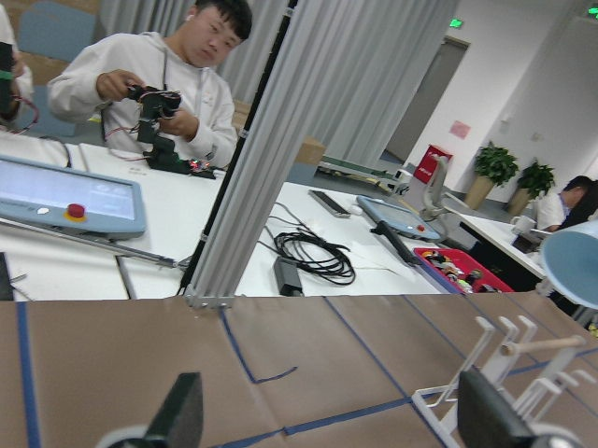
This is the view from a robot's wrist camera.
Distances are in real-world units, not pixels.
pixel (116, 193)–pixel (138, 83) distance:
0.46 m
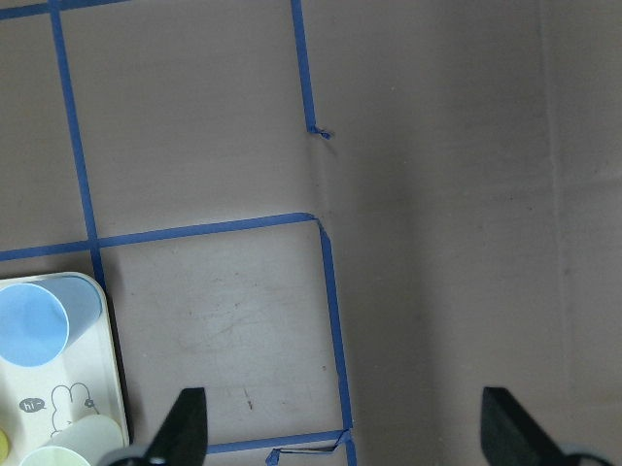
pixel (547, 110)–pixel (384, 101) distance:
0.16 m
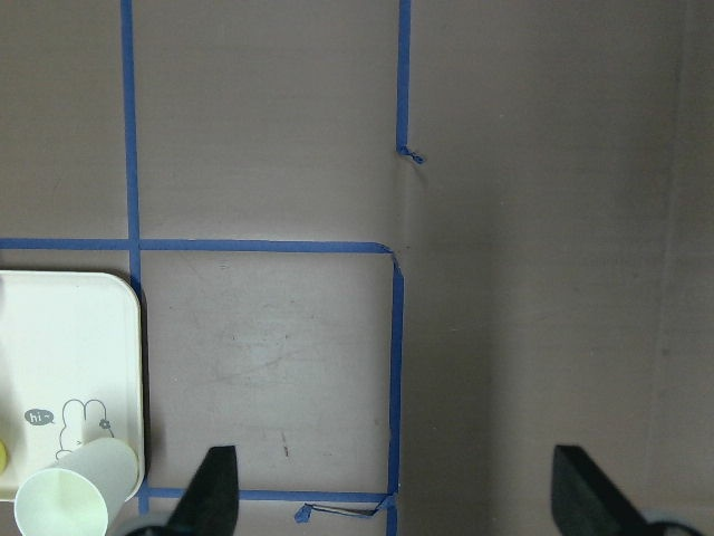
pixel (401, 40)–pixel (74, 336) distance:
0.40 m
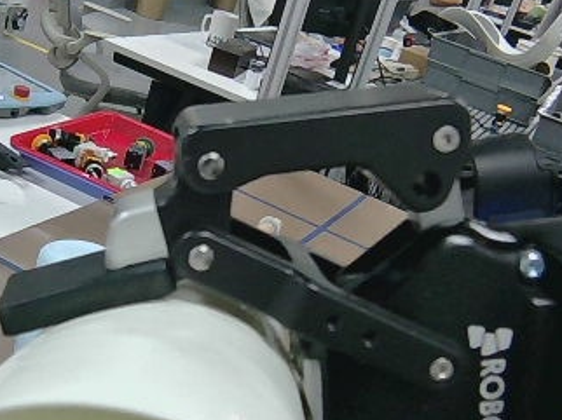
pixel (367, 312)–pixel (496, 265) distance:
0.03 m
